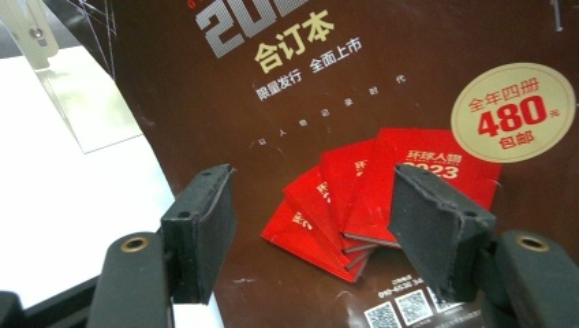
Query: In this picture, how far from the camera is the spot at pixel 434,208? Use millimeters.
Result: 77
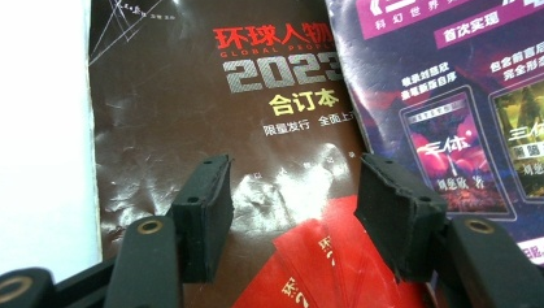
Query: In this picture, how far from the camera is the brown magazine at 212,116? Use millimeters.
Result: 143
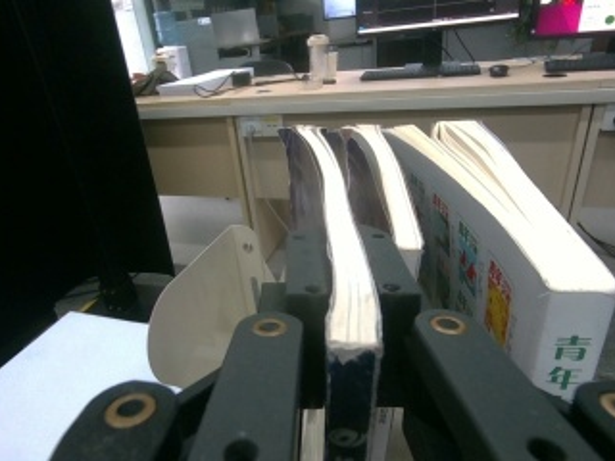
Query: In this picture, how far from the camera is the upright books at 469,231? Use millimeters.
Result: 173
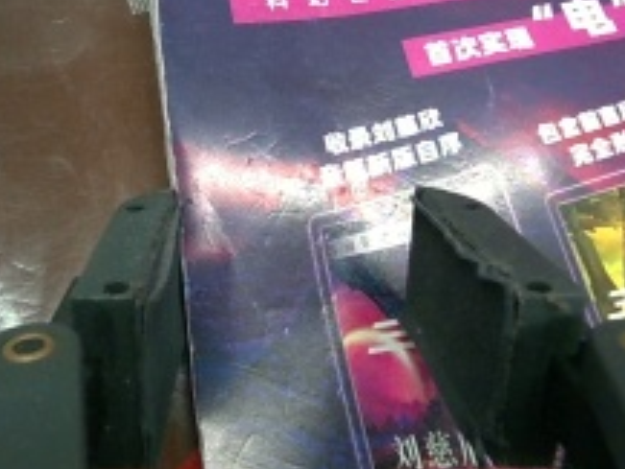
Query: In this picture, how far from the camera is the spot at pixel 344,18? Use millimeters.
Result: 123
